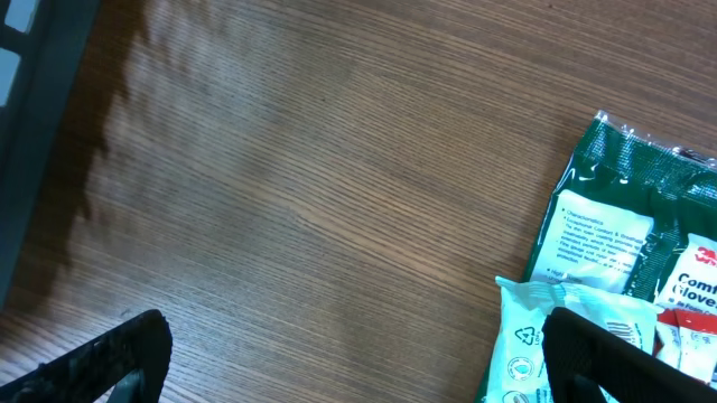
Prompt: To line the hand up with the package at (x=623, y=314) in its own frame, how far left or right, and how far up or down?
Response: Shift 13.9 centimetres to the right and 6.3 centimetres down.

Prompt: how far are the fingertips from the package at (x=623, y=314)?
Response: Around 16.9 centimetres to the package at (x=623, y=314).

